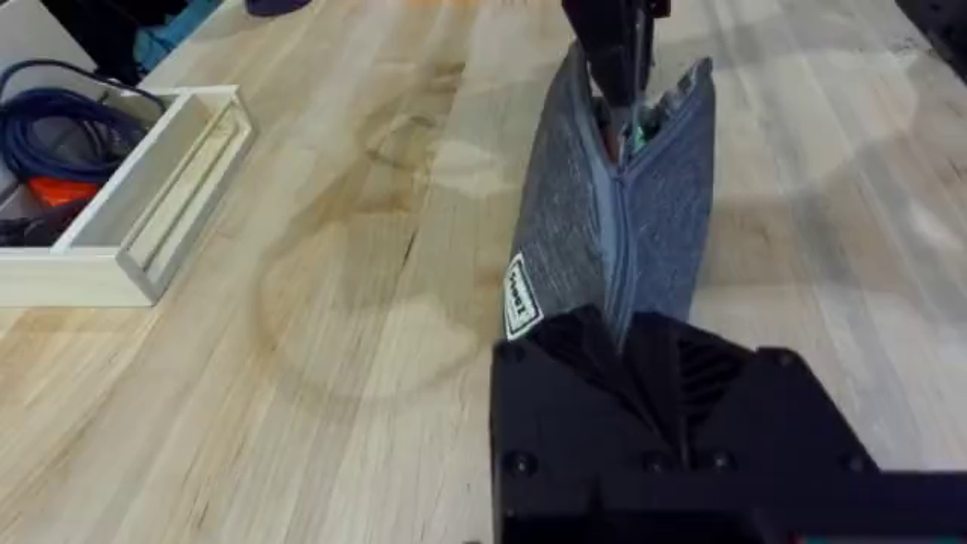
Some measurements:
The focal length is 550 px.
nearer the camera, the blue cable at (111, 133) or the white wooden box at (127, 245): white wooden box
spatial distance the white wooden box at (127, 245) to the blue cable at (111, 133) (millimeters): 128
